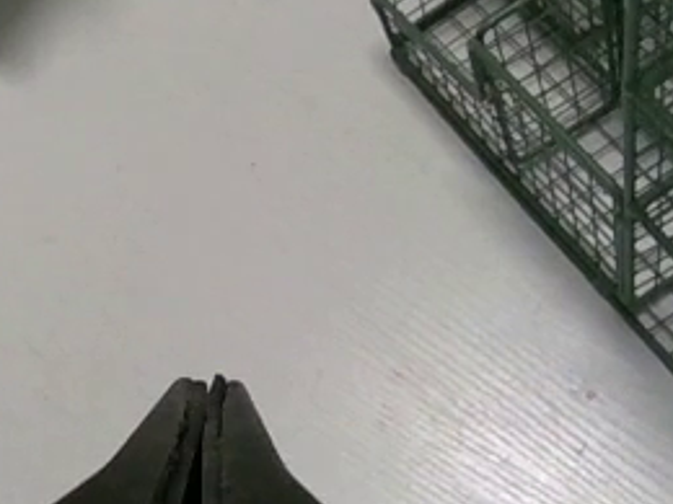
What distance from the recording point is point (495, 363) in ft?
1.341

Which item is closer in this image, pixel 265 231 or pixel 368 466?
pixel 368 466

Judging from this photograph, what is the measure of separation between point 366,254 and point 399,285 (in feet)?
0.072

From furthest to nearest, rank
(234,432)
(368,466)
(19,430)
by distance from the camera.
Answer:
(19,430), (368,466), (234,432)

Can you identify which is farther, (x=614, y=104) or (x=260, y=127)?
(x=260, y=127)

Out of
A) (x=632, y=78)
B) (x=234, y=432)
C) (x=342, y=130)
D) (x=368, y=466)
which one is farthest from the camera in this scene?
(x=342, y=130)

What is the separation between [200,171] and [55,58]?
0.414ft

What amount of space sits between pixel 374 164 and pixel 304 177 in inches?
1.29

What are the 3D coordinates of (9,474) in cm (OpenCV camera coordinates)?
(-14.5, 9.9, 43.5)

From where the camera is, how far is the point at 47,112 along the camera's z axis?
53.2 centimetres

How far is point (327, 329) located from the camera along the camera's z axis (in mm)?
433

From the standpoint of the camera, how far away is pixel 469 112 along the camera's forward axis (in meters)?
0.459

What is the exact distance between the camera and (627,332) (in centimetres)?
40.3

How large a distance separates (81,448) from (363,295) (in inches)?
5.49

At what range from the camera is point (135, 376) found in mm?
443

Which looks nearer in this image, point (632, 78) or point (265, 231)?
point (632, 78)

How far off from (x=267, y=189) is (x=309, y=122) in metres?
0.040

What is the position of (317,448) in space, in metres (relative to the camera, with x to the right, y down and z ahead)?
(-0.008, 0.080, 0.408)

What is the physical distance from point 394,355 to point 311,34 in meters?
0.180

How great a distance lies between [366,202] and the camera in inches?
18.03

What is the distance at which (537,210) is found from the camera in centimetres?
43.1

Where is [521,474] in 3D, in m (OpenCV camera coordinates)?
(0.069, 0.084, 0.385)

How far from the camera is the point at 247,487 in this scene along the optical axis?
9.9 cm
